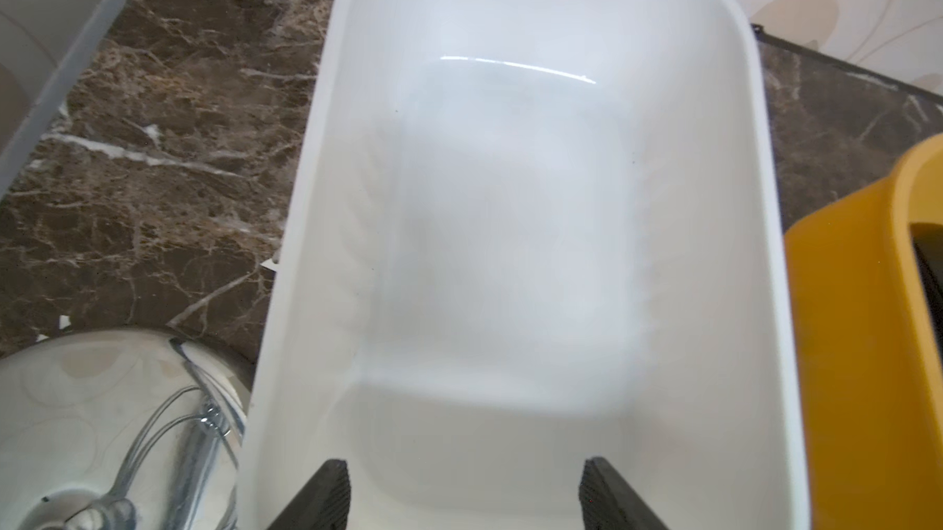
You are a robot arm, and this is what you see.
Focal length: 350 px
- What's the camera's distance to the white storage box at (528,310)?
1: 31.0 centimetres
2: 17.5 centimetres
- 2: 17.5 centimetres
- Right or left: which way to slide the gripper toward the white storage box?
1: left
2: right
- 2: right
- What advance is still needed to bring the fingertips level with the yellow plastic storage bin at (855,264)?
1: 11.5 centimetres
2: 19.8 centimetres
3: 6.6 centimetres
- 3: 6.6 centimetres
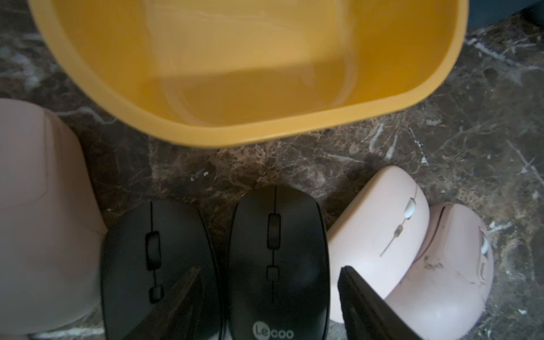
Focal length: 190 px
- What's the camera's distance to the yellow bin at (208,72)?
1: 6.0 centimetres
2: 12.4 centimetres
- 2: 12.4 centimetres
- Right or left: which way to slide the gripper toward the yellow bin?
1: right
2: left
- 2: left
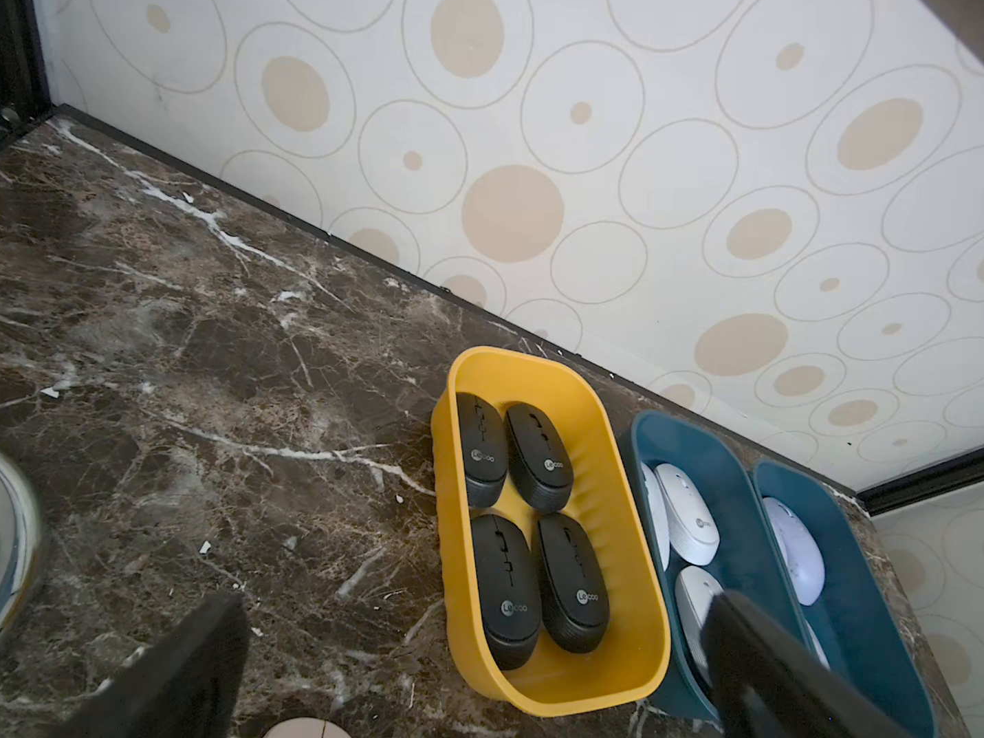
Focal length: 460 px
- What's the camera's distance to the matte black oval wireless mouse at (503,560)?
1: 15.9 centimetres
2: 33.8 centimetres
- 2: 33.8 centimetres
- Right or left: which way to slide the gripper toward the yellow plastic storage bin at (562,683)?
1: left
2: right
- 2: right
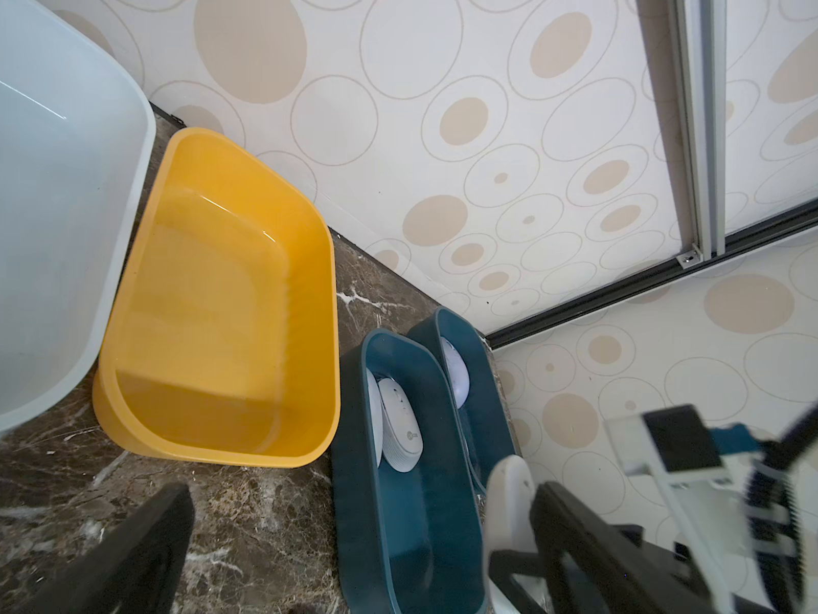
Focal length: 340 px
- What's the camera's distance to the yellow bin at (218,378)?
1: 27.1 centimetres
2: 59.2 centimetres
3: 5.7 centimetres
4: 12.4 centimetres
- 1: 27.1 centimetres
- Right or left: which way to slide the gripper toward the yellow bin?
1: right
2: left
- 2: left
